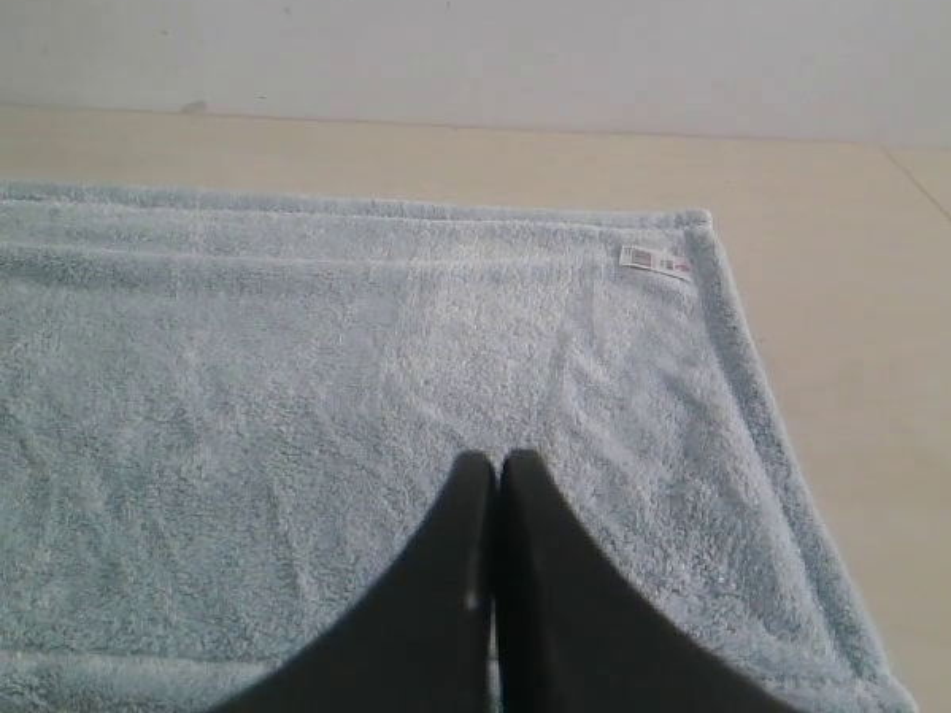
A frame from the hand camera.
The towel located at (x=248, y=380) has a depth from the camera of 15.4 inches.
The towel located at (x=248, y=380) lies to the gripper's left.
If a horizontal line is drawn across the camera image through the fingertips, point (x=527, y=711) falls below it.
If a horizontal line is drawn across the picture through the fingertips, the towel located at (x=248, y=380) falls above it.
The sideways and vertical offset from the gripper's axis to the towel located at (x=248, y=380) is 4.9 inches left and 4.1 inches down.
